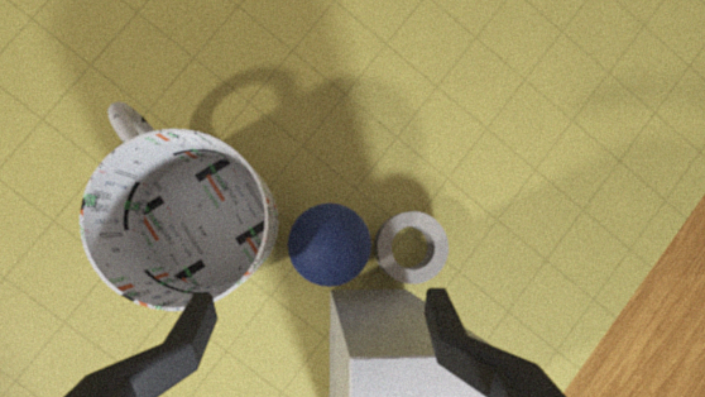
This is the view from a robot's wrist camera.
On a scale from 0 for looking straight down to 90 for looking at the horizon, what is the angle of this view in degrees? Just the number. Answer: 7
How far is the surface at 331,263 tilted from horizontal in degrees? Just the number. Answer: 23
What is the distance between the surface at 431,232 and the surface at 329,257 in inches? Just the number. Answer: 3.4
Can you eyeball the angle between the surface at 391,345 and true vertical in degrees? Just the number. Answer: 0
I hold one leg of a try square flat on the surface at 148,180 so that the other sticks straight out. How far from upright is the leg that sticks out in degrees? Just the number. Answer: 88
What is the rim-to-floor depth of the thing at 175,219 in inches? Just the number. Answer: 2.9
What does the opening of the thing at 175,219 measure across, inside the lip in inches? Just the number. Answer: 3.7
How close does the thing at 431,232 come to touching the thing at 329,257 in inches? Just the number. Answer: 0.3
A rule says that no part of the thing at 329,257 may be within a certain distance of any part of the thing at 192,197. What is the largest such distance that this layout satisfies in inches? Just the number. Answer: 0.4
